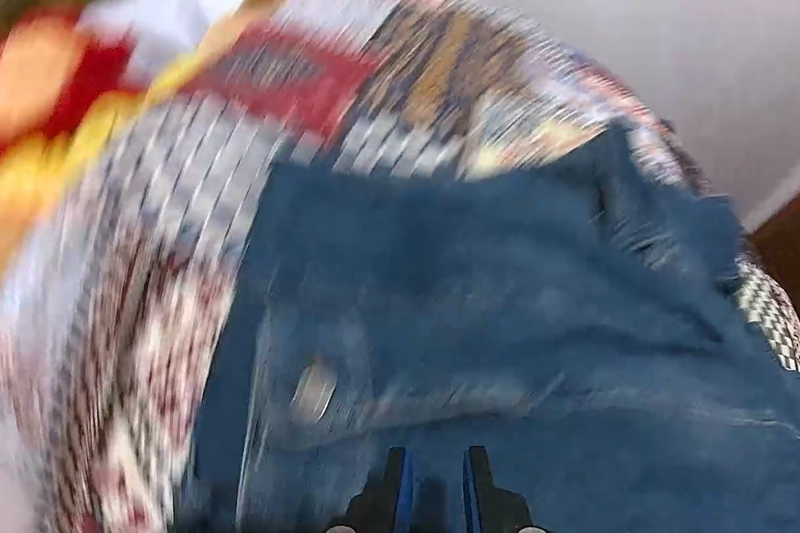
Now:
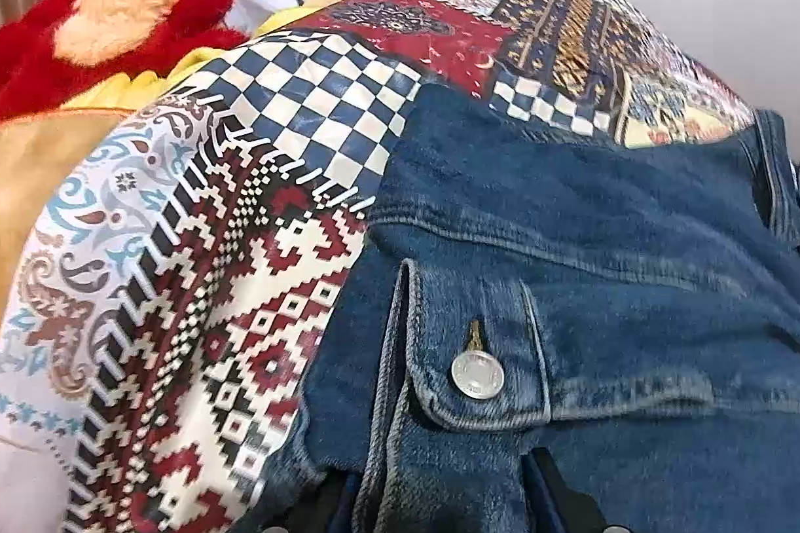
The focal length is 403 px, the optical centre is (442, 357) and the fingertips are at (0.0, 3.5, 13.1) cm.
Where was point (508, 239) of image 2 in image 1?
[344, 285]
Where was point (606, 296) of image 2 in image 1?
[424, 324]
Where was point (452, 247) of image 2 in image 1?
[298, 298]
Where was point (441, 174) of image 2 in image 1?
[289, 236]
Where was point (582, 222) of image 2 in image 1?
[410, 260]
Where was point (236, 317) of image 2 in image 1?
[141, 369]
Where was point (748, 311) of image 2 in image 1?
[570, 319]
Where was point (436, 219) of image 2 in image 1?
[284, 278]
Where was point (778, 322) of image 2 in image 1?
[604, 326]
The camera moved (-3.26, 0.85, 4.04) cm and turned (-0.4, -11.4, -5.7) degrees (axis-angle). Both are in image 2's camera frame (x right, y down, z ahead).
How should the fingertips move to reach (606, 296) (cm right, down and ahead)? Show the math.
In image 1: (424, 324)
Lens distortion: too large to triangulate
Depth by eye ≈ 14.4 cm
Right of the camera ≈ 6.3 cm
Down from the camera ≈ -2.4 cm
From the fingertips = (right, down, depth) - fingertips = (6.3, -2.4, 14.4) - (0.0, 3.5, 13.1) = (6.3, -5.9, 1.3) cm
Would closing now pinch that exact spot? no
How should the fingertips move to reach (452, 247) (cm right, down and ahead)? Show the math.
In image 1: (298, 298)
Lens distortion: too large to triangulate
Depth by eye ≈ 15.1 cm
Right of the camera ≈ 0.4 cm
Down from the camera ≈ -4.3 cm
From the fingertips = (right, down, depth) - fingertips = (0.4, -4.3, 15.1) - (0.0, 3.5, 13.1) = (0.4, -7.8, 2.0) cm
Would closing now pinch that exact spot? no
